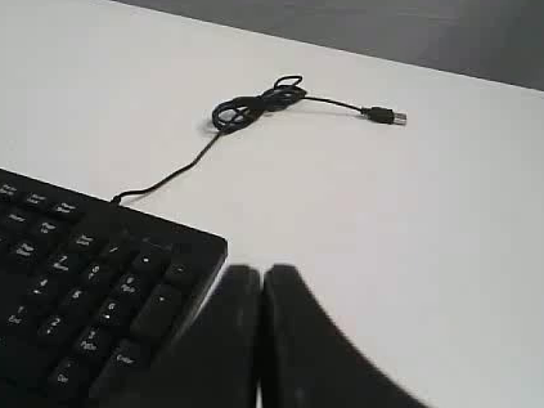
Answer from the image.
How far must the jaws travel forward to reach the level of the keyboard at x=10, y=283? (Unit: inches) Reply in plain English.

Still 6.9 inches.

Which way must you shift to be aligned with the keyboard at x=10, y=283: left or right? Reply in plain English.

Left!

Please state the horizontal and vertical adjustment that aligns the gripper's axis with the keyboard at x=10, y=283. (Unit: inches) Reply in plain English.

It's 4.7 inches left and 3.6 inches down in the gripper's frame.

